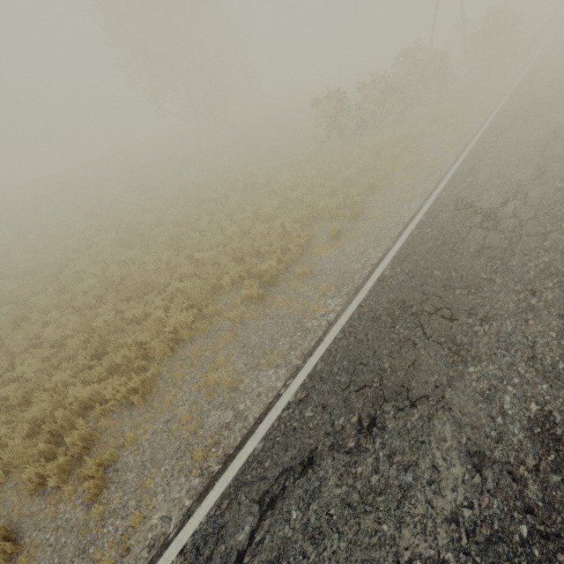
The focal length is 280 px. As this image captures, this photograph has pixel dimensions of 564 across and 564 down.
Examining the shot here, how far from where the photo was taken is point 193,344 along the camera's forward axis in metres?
6.77

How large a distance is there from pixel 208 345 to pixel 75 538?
361cm

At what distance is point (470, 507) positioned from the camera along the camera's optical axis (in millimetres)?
3225

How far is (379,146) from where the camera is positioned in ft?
44.1

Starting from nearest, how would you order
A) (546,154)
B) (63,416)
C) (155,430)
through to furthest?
(155,430) < (63,416) < (546,154)

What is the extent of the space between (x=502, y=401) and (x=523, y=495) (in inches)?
44.9

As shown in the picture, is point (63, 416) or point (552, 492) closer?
point (552, 492)

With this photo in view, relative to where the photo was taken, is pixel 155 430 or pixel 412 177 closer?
pixel 155 430

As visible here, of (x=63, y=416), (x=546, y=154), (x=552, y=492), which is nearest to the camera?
(x=552, y=492)

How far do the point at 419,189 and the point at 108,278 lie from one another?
11192 mm

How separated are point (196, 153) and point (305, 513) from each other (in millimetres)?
25481

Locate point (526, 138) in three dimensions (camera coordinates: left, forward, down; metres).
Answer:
(-9.09, 10.48, -5.32)

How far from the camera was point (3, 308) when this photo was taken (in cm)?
1005

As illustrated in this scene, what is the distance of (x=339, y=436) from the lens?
13.7 ft

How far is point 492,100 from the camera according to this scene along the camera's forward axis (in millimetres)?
16125

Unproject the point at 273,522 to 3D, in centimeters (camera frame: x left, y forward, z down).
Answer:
(11, 360, 307)

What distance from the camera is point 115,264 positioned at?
10469 millimetres

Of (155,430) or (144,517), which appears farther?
(155,430)

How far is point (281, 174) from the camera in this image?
1443 cm

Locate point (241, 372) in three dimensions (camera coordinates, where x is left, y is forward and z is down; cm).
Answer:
(84, 579, 185)

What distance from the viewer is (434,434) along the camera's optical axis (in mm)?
3877

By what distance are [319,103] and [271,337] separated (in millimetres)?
14796
